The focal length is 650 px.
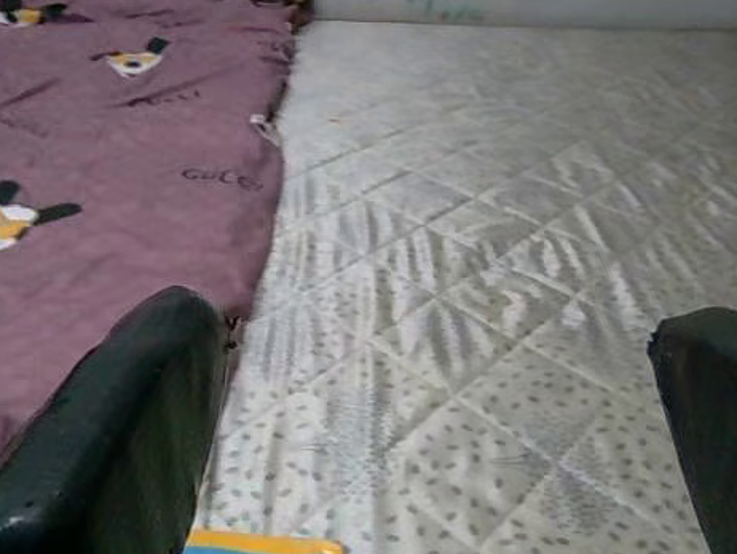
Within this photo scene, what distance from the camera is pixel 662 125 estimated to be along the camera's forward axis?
3.312ft

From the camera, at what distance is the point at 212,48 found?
1099 mm

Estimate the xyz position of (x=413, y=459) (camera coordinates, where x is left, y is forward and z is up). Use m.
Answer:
(-0.034, 0.488, -0.138)

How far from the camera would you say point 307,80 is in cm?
110.9

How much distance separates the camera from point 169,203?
735 mm

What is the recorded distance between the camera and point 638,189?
84.0 centimetres

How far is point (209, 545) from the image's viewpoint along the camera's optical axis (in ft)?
1.372

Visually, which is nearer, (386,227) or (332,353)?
(332,353)

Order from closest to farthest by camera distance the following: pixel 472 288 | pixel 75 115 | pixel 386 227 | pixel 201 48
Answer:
1. pixel 472 288
2. pixel 386 227
3. pixel 75 115
4. pixel 201 48

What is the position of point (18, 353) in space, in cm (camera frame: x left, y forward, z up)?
(28.9, 54.6, -6.4)

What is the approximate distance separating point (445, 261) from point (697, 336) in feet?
2.010

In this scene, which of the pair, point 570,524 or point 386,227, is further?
point 386,227

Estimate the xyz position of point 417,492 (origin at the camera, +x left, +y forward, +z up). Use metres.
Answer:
(-0.035, 0.465, -0.156)

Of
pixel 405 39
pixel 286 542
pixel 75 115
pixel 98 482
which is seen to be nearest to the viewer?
pixel 98 482

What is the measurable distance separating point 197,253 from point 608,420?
415mm

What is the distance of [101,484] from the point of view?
0.060m

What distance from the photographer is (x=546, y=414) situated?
52.6 centimetres

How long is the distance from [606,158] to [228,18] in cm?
72.6

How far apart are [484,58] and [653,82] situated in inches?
12.08

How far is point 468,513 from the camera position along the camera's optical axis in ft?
1.480

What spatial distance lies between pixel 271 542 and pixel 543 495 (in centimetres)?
19.4

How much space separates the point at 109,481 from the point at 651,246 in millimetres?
757

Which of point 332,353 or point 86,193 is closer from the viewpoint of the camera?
point 332,353
